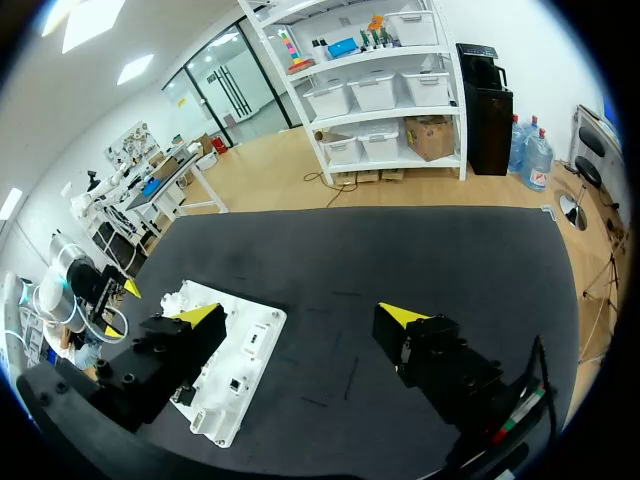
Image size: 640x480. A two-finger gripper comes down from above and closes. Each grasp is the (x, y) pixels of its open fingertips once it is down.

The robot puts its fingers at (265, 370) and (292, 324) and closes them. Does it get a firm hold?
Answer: No

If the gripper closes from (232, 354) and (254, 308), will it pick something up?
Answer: No

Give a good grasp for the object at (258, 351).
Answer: [[248, 366], [272, 315]]

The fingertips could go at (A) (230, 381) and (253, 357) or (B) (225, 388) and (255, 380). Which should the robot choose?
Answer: B

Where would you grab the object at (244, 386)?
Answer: [[238, 401], [241, 373]]

